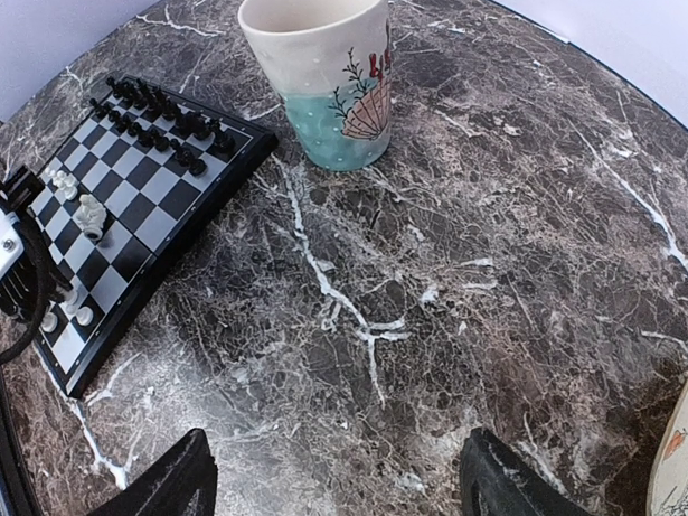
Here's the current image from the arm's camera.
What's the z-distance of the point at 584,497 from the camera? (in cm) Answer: 18 centimeters.
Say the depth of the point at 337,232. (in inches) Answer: 11 inches.
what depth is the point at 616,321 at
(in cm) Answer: 22 centimeters.
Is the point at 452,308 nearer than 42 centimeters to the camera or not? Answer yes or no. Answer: Yes.
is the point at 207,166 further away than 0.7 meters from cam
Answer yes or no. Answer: No.
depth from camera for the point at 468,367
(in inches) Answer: 9 inches.
